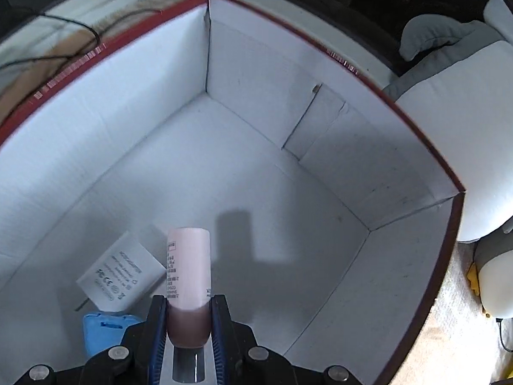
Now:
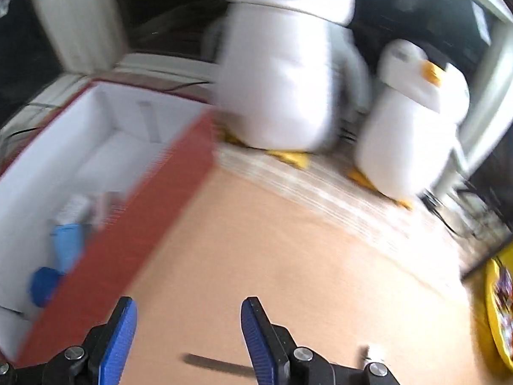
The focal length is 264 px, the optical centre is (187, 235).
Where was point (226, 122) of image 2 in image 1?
hidden
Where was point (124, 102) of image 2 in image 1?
[269, 61]
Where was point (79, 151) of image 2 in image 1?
[137, 125]
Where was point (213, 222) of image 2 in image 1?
hidden
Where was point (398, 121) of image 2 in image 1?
out of view
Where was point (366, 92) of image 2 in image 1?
out of view
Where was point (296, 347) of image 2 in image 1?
on the gripper
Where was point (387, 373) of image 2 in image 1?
on the gripper
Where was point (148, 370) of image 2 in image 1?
out of view
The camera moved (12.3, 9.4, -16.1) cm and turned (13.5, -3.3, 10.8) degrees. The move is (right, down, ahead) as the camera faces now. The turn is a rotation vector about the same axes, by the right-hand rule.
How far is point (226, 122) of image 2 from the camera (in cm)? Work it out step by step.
Same point in image 1: hidden, so can't triangulate
Depth by eye ≈ 32.3 cm
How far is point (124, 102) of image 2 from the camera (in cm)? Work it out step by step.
Same point in image 1: (269, 61)
Lens distortion: too large to triangulate
Depth by eye ≈ 30.9 cm
